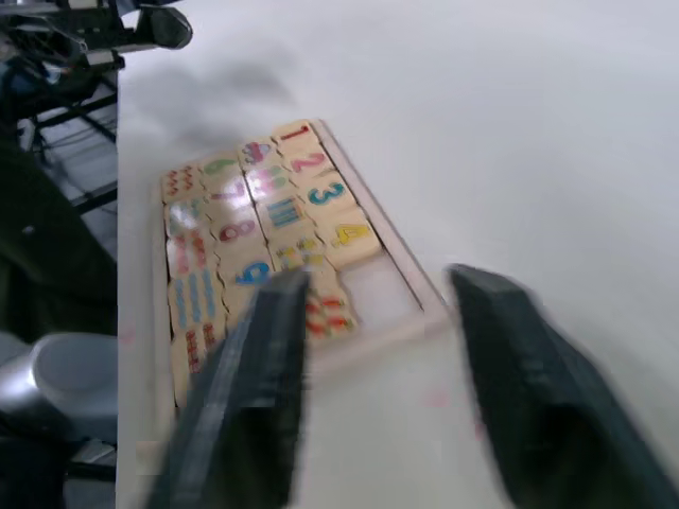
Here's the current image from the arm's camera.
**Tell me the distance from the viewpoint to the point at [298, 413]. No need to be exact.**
about 7cm

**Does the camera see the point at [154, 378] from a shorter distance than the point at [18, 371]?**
yes

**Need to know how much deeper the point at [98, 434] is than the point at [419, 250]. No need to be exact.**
about 14cm

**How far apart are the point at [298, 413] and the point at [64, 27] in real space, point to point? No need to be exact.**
about 34cm

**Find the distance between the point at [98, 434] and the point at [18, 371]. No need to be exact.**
about 8cm

